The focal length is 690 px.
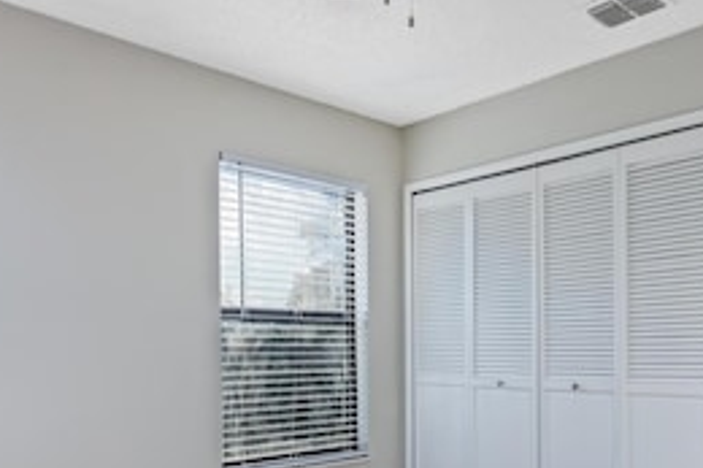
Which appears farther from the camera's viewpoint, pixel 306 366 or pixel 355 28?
pixel 306 366

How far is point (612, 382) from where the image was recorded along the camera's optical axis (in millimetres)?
3142

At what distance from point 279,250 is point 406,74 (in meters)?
1.14

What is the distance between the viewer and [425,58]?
3.48m

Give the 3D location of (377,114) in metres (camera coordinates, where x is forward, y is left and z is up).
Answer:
(4.33, -0.19, 0.69)

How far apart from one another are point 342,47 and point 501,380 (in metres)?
1.90

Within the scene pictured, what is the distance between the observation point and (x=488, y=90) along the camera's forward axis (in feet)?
12.7

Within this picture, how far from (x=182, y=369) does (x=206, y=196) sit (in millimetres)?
866

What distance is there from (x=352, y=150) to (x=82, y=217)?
163 cm

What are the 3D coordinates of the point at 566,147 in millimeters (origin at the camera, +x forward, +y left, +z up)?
(3502, -1120, 424)

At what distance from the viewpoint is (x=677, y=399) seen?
287 centimetres

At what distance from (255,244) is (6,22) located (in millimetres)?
1403

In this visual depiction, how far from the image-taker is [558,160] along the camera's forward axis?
356 centimetres

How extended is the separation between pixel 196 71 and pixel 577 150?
6.34ft

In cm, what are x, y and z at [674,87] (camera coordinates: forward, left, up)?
(309, -148, 65)

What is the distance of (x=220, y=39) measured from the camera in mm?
3389

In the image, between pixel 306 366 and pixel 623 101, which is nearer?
pixel 623 101

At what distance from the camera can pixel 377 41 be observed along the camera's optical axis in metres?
3.32

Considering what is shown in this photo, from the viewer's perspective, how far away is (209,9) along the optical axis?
3108 mm

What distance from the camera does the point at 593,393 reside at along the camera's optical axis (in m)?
3.22
